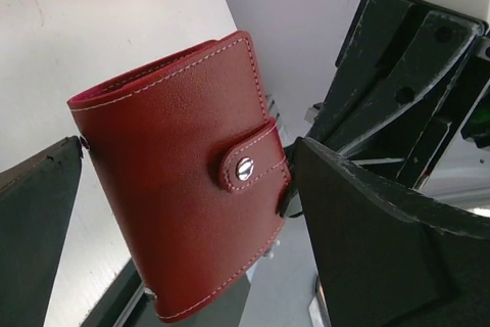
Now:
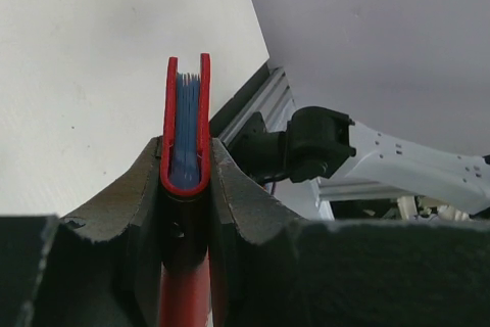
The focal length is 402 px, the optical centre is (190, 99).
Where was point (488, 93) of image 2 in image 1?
hidden
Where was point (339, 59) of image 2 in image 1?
[327, 83]
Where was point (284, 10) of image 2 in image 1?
[269, 38]
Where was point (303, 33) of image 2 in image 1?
[290, 59]
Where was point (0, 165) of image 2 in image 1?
hidden
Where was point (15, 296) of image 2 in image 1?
on the gripper
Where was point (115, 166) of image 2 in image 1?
hidden
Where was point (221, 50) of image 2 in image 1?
hidden
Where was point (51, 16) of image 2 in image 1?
[50, 52]
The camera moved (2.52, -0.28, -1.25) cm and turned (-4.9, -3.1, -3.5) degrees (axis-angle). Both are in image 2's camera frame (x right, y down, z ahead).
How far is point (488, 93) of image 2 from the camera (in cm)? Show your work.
In image 1: hidden, so can't triangulate
Depth: about 70.4 cm
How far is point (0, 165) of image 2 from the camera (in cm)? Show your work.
In image 1: hidden, so can't triangulate
Depth: about 27.4 cm
